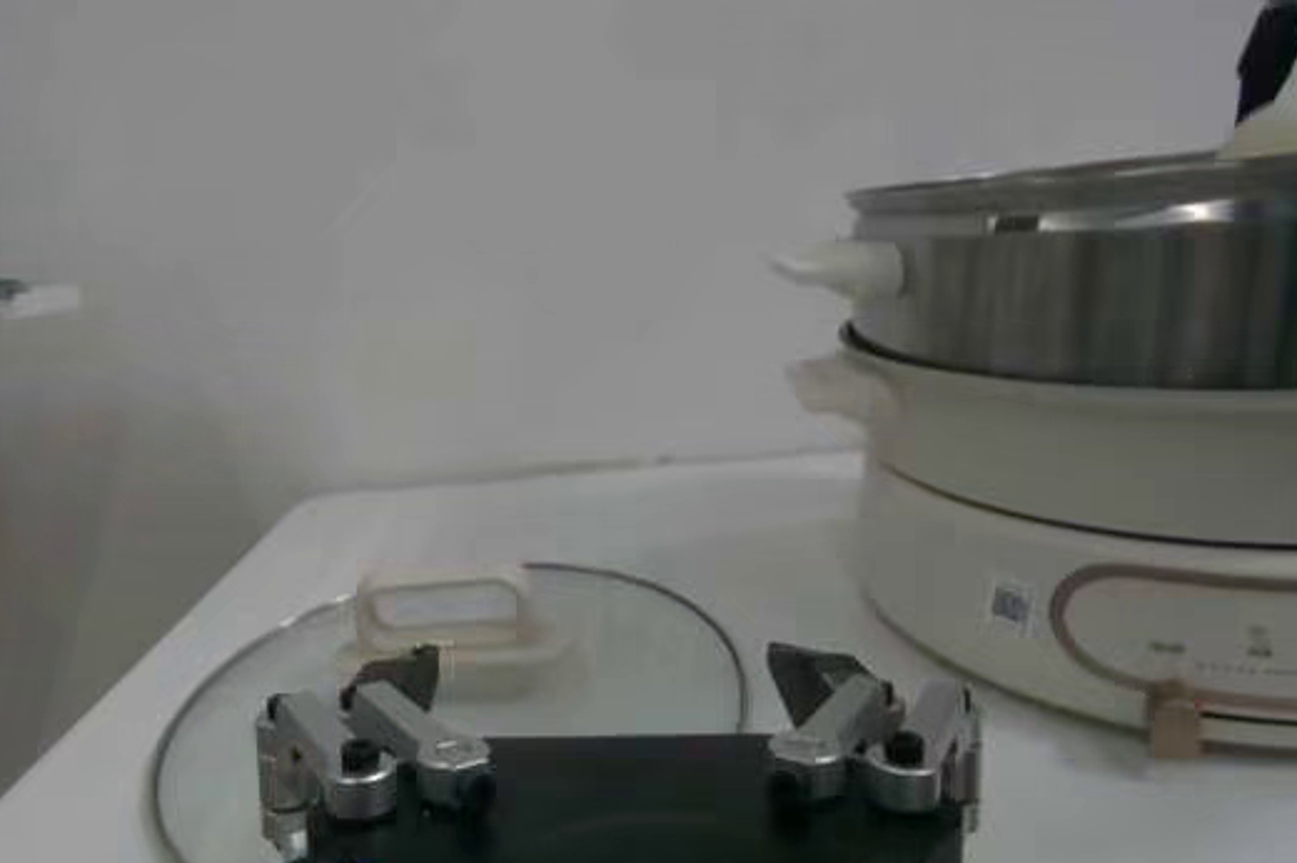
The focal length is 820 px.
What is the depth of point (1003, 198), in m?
0.302
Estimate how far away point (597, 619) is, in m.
0.474
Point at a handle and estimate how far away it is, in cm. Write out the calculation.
Position in the image: (851, 265)
Endpoints: (776, 270), (904, 270)
Apparent span = 904 - 776 = 128 px
Real span ~ 5.9 cm
Depth = focal length * real span / apparent span = 820 * 5.9 / 128 = 37.8 cm
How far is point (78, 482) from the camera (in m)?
0.780
